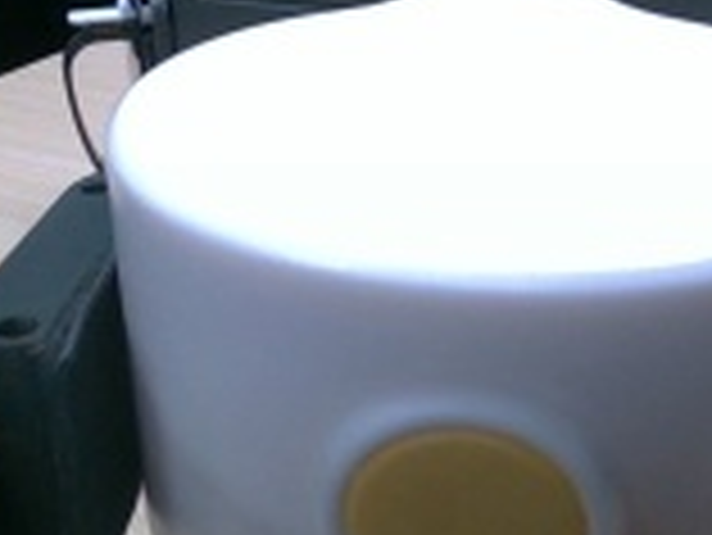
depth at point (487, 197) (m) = 0.067
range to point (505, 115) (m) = 0.077
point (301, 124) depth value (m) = 0.077
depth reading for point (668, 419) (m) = 0.064
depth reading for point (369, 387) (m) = 0.064
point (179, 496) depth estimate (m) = 0.081
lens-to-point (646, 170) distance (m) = 0.070
